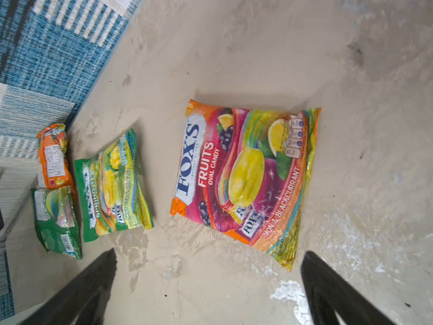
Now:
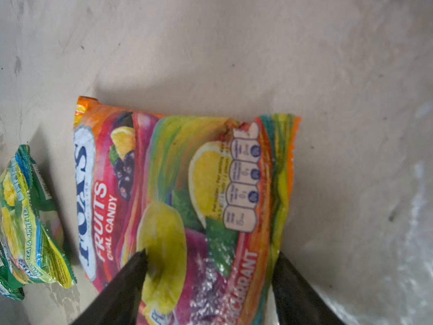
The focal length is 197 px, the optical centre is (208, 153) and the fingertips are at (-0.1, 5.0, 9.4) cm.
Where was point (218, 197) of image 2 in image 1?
[283, 143]
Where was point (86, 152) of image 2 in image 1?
[198, 127]
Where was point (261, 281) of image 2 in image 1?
[300, 183]
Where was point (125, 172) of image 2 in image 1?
[226, 136]
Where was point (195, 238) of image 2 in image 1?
[269, 162]
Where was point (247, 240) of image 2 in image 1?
[296, 162]
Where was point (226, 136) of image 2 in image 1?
[287, 117]
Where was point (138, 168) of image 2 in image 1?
[235, 133]
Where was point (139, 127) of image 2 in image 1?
[237, 114]
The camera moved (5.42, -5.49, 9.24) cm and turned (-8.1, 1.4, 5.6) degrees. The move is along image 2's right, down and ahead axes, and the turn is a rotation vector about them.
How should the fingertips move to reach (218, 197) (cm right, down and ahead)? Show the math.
In image 1: (283, 143)
Lens distortion: small
Without the rotation = (283, 143) rotated by (8.1, -1.4, -5.6) degrees = (276, 108)
Parallax in y = 108 - 197 = -89 px
Pixels from centre = 108 - 153 = -45 px
Depth = (focal length * move down - pixels from centre * move ahead) / parallax = (197 * (-5.49) - (-45) * 9.24) / (-89) = (-1081.53 - (-415.8)) / (-89) = -665.73 / (-89) = 7.5 cm
Right of the camera = (x - centre x) * depth / focal length = (218 - 208) * 7.5 / 197 = 0.4 cm
Down from the camera = (y - centre y) * depth / focal length = (197 - 153) * 7.5 / 197 = 1.7 cm
From the fingertips = (right, down, depth) - fingertips = (0.4, 1.7, 7.5) - (-0.1, 5.0, 9.4) = (0.5, -3.3, -1.9) cm
Would closing now pinch that exact spot? no
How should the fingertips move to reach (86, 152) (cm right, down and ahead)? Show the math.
In image 1: (198, 127)
Lens distortion: small
Without the rotation = (198, 127) rotated by (8.1, -1.4, -5.6) degrees = (189, 99)
Parallax in x = 189 - 86 = 103 px
Pixels from centre = 189 - 208 = -19 px
Depth = (focal length * move right - pixels from centre * move ahead) / parallax = (197 * 5.42 - (-19) * 9.24) / 103 = (1067.74 - (-175.56)) / 103 = 1243.3 / 103 = 12.1 cm
Right of the camera = (x - centre x) * depth / focal length = (86 - 208) * 12.1 / 197 = -7.5 cm
Down from the camera = (y - centre y) * depth / focal length = (152 - 153) * 12.1 / 197 = -0.1 cm
From the fingertips = (right, down, depth) - fingertips = (-7.5, -0.1, 12.1) - (-0.1, 5.0, 9.4) = (-7.4, -5.1, 2.7) cm
Would closing now pinch that exact spot? no
